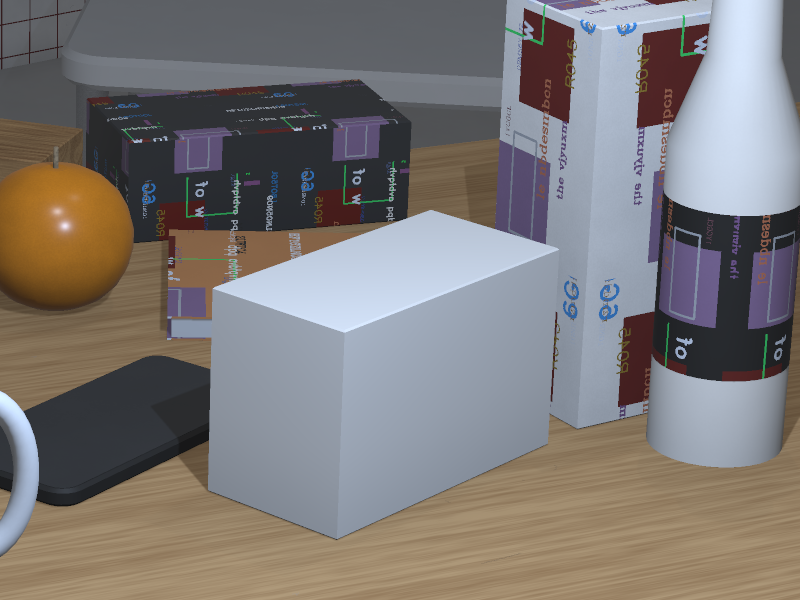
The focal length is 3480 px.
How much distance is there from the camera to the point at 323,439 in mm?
1407

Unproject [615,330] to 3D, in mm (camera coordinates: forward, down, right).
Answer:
(1532, 13, 95)

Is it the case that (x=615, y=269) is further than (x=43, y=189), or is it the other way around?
(x=43, y=189)

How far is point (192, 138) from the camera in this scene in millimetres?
1737

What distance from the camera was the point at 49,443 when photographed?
4.850ft

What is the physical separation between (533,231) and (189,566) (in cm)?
25.0

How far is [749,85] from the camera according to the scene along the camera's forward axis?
1457 millimetres

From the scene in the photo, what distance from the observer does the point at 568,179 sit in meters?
1.512

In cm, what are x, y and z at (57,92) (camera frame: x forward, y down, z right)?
(442.5, -26.4, -43.6)

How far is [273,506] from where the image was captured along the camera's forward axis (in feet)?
4.706

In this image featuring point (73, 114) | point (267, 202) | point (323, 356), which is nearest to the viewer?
point (323, 356)

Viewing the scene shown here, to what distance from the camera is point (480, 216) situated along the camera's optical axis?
5.928 feet

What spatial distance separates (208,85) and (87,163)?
1.165 meters

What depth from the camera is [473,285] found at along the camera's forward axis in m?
1.446

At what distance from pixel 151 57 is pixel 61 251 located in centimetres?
136.9

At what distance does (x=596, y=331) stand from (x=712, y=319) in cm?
6.4

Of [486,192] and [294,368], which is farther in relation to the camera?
[486,192]

